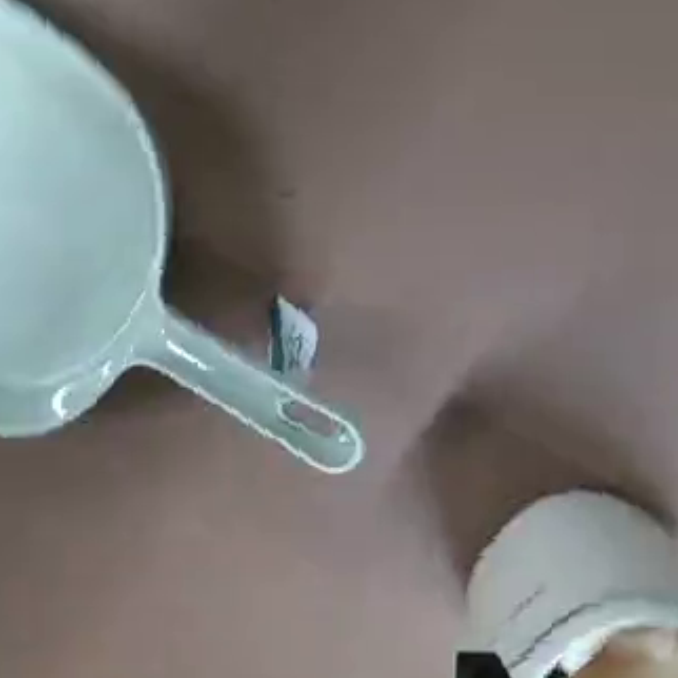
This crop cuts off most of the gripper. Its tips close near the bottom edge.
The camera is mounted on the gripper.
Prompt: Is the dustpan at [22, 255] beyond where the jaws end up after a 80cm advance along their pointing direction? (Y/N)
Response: N

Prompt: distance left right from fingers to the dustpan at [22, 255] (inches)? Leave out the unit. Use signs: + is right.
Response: -5.4

